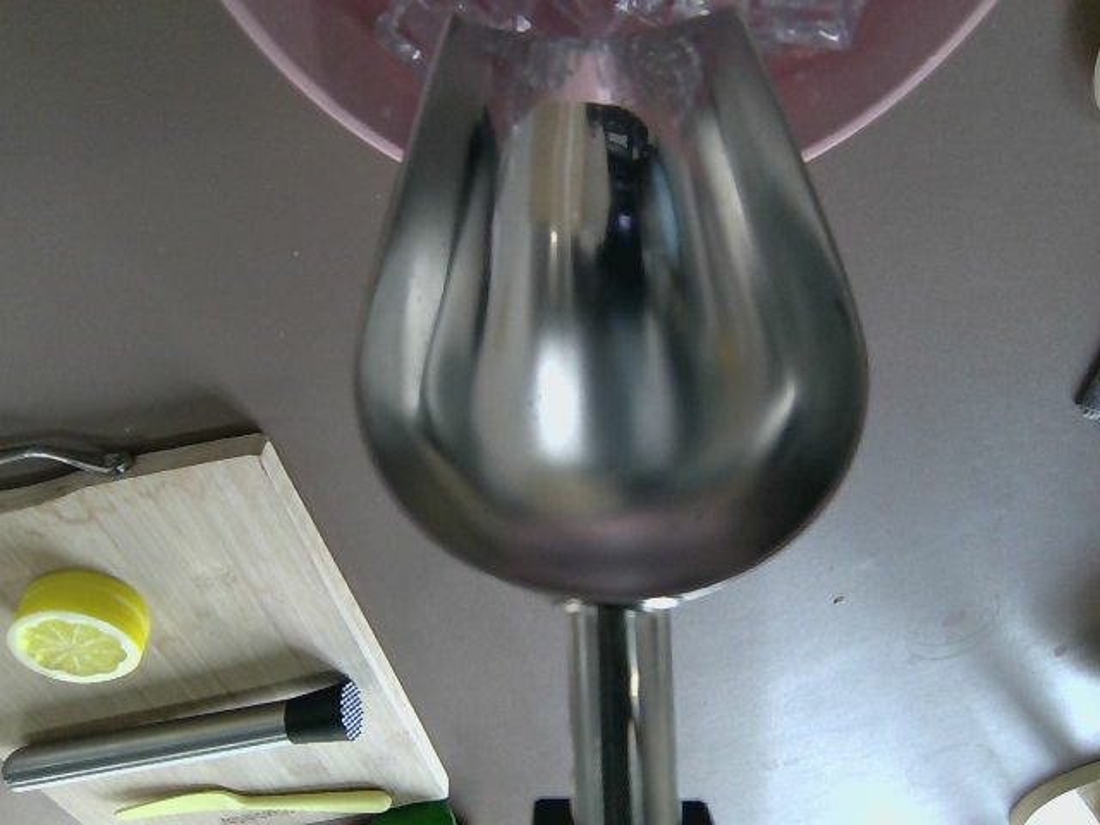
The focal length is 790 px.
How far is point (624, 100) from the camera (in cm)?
13.1
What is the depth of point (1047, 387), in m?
0.39
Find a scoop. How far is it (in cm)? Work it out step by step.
Position in the image: (612, 365)
Edges: (364, 428), (863, 412)
Span in the image = sqrt((863 - 364)^2 + (428 - 412)^2) = 499 px
True span ≈ 8.3 cm
Distance = focal length * true span / span in the image = 790 * 8.3 / 499 = 13.1 cm
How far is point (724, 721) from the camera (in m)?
0.55
